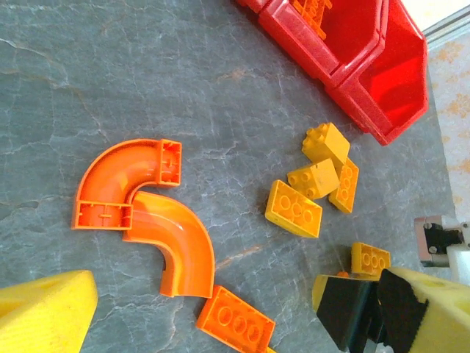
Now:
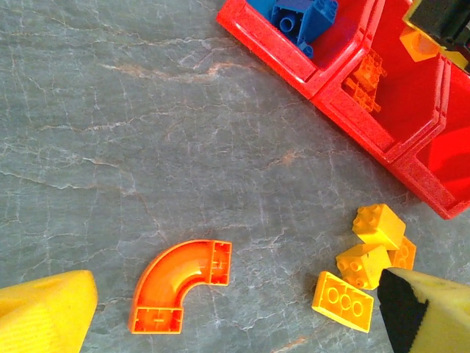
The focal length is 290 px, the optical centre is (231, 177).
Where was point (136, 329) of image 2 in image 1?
[79, 223]
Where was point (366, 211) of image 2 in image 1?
[314, 131]
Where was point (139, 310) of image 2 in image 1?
[82, 205]
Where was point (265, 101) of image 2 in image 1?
[212, 15]
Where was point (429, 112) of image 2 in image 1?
[370, 33]
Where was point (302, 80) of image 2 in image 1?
out of view
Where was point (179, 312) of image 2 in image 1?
[128, 208]
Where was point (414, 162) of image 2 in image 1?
[357, 86]
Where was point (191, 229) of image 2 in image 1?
[136, 131]
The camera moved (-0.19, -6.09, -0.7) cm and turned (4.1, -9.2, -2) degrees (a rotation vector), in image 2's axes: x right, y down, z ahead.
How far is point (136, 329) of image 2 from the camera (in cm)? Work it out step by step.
Same point in image 1: (79, 223)
Lens distortion: small
Corrected for the turn = (79, 223) rotated by (-4.1, 9.2, 2) degrees = (131, 236)
Shift in y = 236 − 329 = -93 px
Pixels from centre = 236 − 177 = 59 px
Depth = (focal length × move down − pixels from centre × move ahead) ÷ shift = (290 × (-6.09) − 59 × (-0.7)) ÷ (-93) = (-1766.1 − (-41.3)) ÷ (-93) = -1724.8 ÷ (-93) = 18.5 cm
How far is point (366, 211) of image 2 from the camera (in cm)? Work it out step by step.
Same point in image 1: (314, 131)
Lens distortion: small
Corrected for the turn = (314, 131) rotated by (-4.1, 9.2, 2) degrees = (368, 154)
Shift in y = 154 − 211 = -57 px
Pixels from centre = 154 − 177 = -23 px
Depth = (focal length × move down − pixels from centre × move ahead) ÷ shift = (290 × (-6.09) − (-23) × (-0.7)) ÷ (-57) = (-1766.1 − 16.1) ÷ (-57) = -1782.2 ÷ (-57) = 31.3 cm
